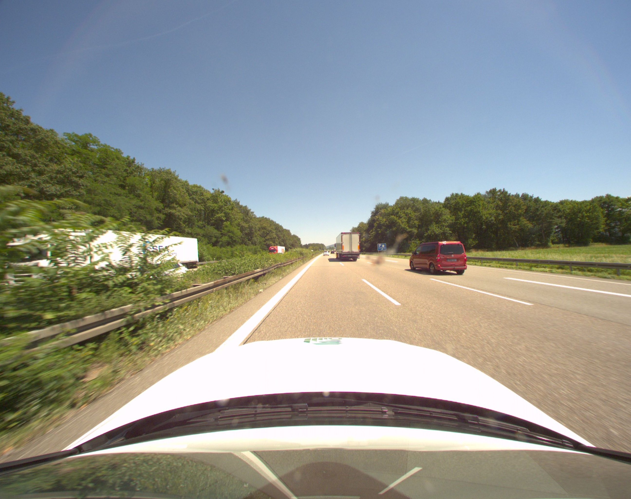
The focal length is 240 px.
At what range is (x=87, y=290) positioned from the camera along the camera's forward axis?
3.18 metres

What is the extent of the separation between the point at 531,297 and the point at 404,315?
4.71 metres

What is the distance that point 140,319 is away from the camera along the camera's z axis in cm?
387

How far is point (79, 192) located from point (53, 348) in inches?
1673

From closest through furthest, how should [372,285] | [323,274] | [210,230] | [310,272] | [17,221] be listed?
1. [17,221]
2. [372,285]
3. [323,274]
4. [310,272]
5. [210,230]

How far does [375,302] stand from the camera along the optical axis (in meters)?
6.80

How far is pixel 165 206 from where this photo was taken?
189ft

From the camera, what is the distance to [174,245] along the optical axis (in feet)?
15.5

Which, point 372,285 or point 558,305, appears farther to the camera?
point 372,285

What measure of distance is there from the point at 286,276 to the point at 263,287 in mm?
4558

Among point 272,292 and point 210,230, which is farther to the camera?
point 210,230

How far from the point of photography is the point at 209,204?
72.9 m

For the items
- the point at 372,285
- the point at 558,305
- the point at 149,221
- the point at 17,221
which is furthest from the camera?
the point at 149,221

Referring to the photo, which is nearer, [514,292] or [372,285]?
[514,292]

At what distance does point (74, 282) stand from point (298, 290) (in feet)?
20.8

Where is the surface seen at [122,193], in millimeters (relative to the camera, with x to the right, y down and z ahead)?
(-35885, -9803, 43004)

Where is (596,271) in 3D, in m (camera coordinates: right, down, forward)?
(16.49, 1.35, 14.09)

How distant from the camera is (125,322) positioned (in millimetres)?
3754

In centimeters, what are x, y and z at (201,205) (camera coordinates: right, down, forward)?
(-3580, -1283, 7167)

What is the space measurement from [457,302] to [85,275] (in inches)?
314

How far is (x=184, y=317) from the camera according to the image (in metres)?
4.68

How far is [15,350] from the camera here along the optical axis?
1.98 m

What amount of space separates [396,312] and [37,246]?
239 inches
